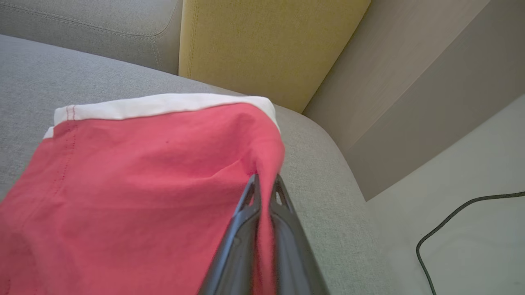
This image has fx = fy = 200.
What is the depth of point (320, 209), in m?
0.224
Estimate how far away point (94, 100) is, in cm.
19.7
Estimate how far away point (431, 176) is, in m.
0.474
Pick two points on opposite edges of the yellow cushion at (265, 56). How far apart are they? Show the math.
Actual size: about 31.4 cm
Opposite edges: (179, 56), (338, 56)
Apparent size = 338 - 179 = 159 px
